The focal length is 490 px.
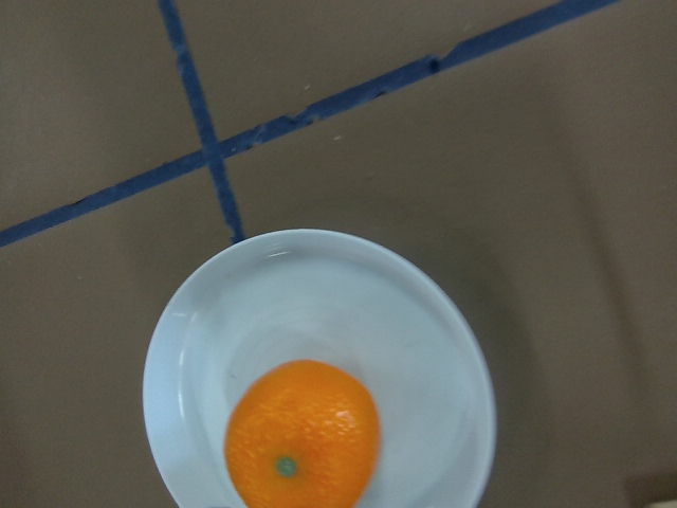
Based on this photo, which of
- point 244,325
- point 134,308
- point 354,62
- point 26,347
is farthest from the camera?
point 26,347

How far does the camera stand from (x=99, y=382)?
0.987 ft

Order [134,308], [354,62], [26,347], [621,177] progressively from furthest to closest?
[26,347] → [134,308] → [354,62] → [621,177]

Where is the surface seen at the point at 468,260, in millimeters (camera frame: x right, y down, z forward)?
(63, 4, 239)

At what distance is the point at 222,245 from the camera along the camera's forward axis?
10.79 inches

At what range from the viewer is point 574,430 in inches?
9.07

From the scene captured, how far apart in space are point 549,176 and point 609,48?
0.062 m

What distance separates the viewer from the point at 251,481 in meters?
0.215

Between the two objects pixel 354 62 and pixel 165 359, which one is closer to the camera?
pixel 354 62

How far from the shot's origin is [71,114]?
0.295 metres

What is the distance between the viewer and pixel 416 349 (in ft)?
0.801

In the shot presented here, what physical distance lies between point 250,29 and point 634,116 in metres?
0.194

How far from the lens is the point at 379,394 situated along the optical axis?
25.1 centimetres

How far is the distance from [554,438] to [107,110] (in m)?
0.300

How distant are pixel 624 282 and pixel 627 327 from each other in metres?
0.021

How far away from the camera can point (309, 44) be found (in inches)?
10.01

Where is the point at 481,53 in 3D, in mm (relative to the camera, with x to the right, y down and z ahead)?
(68, -95, 233)

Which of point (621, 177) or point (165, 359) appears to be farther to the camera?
point (165, 359)

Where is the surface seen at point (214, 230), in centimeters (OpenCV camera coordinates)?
(-7.1, -1.2, 27.5)

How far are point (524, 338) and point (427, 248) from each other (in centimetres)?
6.2

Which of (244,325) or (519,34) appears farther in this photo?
(244,325)

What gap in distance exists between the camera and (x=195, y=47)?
271 mm

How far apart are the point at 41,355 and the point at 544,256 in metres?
0.304
